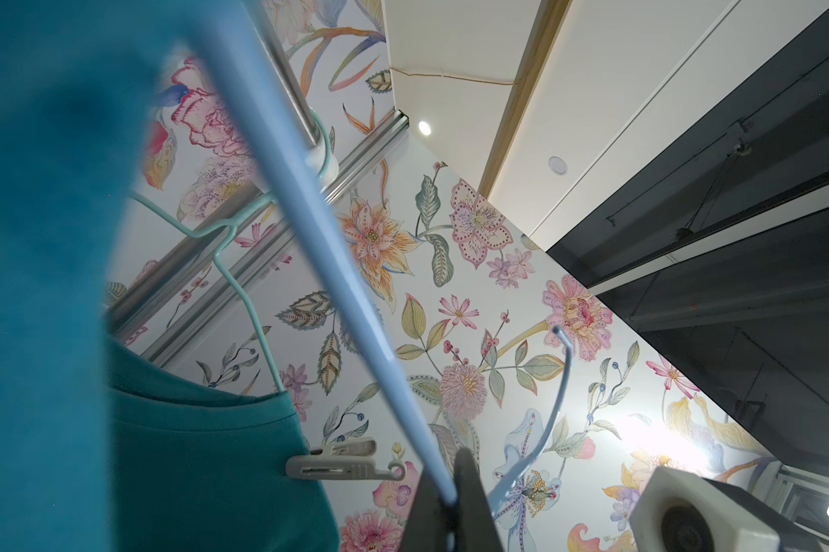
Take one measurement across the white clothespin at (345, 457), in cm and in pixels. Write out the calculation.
True size ≈ 2.6 cm
Opposite edges: (345, 479), (346, 440)
Apparent size = √((346 − 345)² + (479 − 440)²) = 39 px
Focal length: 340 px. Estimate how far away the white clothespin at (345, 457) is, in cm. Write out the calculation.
Depth = focal length × true size / apparent size = 340 × 2.6 / 39 = 22.7 cm
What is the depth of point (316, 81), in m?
0.509
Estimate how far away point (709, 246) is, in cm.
180.3
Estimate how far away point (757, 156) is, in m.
2.255
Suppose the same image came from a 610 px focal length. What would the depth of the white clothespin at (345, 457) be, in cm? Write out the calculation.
Depth = focal length × true size / apparent size = 610 × 2.6 / 39 = 40.7 cm
